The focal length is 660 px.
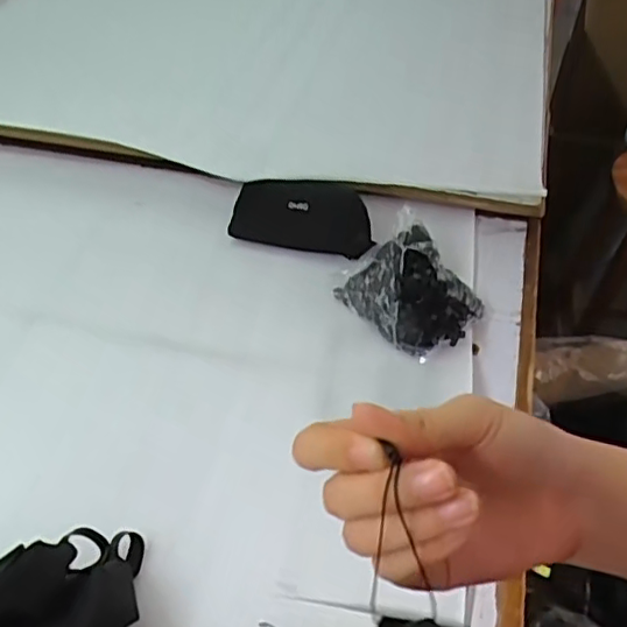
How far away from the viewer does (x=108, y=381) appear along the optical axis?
78.7 cm

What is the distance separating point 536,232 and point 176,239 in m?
0.484

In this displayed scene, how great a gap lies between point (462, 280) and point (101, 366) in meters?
0.443

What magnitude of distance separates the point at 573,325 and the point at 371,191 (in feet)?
3.002

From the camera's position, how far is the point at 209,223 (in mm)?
886

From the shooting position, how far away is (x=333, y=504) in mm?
238

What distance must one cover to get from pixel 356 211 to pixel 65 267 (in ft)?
1.235

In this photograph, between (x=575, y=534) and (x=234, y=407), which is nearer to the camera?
(x=575, y=534)

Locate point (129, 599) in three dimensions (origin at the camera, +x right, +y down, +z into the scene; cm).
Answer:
(-14.9, 23.2, 54.0)

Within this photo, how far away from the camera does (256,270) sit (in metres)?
0.862

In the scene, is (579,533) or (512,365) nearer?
(579,533)

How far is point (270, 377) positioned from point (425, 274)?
210 millimetres

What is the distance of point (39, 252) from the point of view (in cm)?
83.9

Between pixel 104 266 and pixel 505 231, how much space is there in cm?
53.2

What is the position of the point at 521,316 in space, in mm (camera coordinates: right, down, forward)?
(249, 3, 796)

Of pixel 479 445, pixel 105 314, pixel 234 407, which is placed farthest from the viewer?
pixel 105 314

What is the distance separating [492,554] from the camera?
25.9 centimetres

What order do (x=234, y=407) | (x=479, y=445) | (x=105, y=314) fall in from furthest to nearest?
(x=105, y=314) > (x=234, y=407) > (x=479, y=445)

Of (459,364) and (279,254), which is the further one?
(279,254)

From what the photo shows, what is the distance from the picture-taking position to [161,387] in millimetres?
773

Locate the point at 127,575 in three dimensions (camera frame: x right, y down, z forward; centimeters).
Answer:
(-16.0, 22.5, 57.2)

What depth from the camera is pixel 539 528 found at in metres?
0.261

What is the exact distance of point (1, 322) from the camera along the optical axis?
0.823 m
